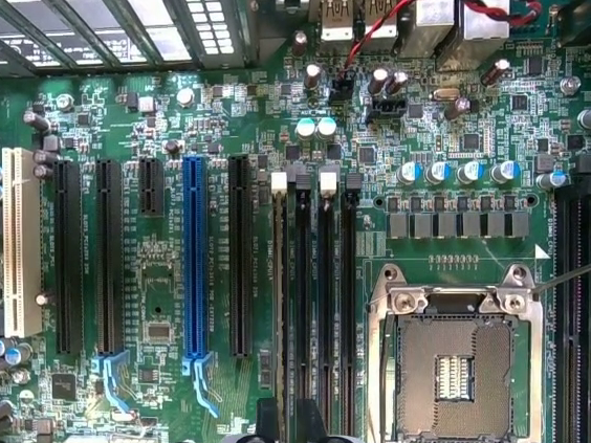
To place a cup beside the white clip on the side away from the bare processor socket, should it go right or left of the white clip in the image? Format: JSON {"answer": "left"}
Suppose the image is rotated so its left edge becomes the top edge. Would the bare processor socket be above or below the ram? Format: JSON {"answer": "below"}
